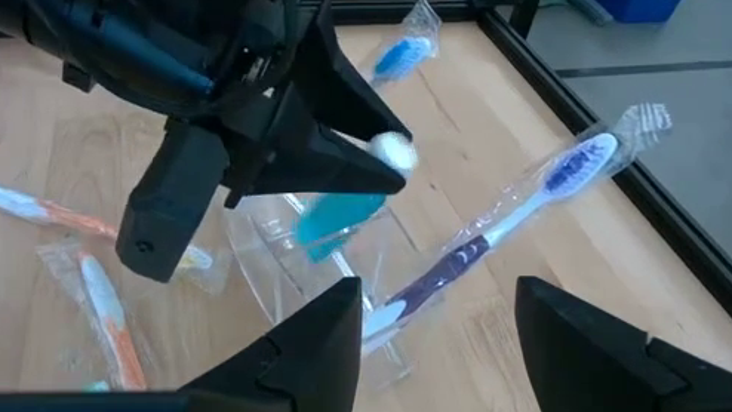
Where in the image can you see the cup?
(304, 264)

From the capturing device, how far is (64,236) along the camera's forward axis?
0.315 meters

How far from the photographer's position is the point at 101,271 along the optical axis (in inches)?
11.81

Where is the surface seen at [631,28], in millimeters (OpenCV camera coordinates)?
(1521, -1012, 2666)

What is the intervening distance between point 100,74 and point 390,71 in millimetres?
137

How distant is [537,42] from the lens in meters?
2.415

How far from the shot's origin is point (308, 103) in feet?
0.793

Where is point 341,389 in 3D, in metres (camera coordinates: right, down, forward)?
(-0.004, 0.032, 0.083)

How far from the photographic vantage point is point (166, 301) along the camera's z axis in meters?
0.292

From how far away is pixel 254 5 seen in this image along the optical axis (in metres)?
0.167

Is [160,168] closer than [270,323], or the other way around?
[160,168]

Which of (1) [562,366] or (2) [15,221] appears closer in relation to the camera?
(1) [562,366]

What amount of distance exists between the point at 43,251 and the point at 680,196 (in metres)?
1.975

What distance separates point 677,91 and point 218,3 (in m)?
2.655

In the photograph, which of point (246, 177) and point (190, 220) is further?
point (246, 177)

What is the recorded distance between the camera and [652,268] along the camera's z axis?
1.143 ft

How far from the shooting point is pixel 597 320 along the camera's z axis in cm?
7.9

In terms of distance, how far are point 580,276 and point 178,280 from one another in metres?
0.272
